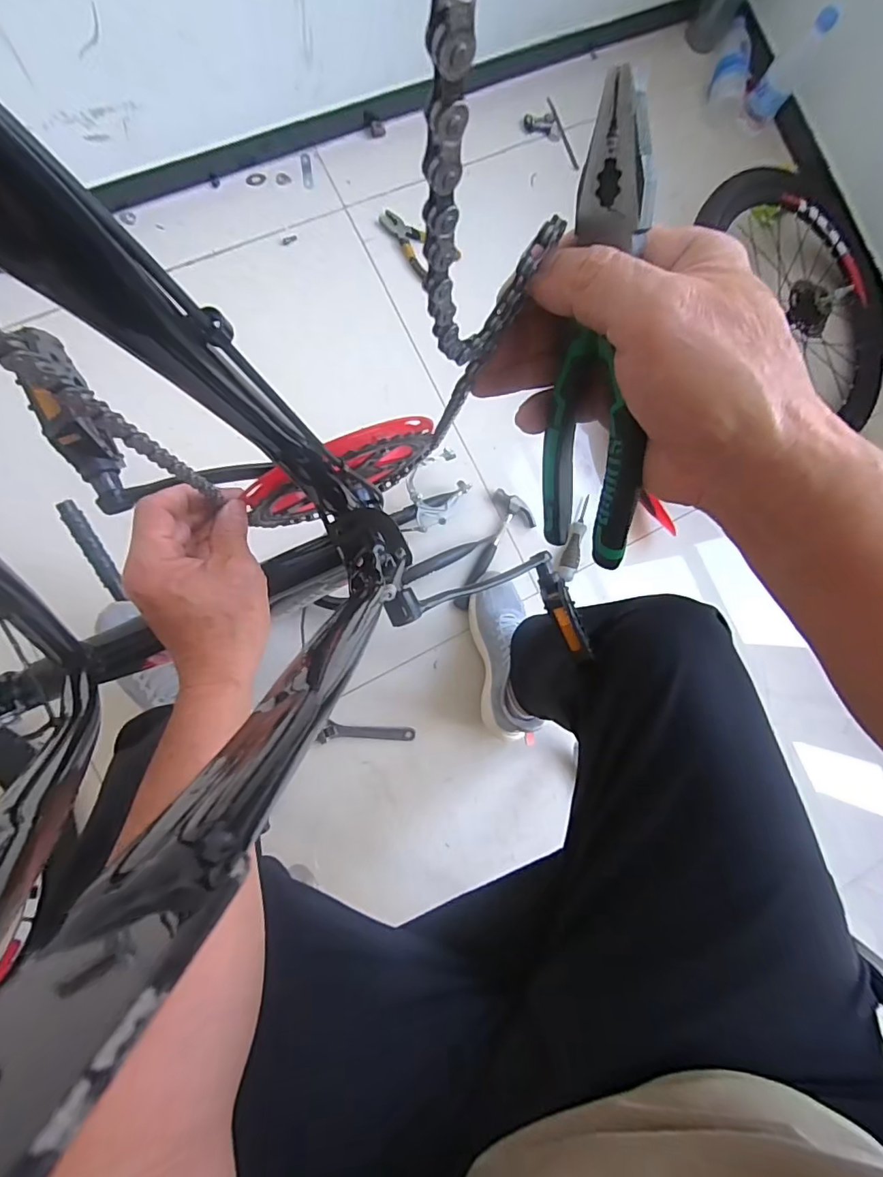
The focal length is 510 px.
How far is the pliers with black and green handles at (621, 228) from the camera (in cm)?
22.4
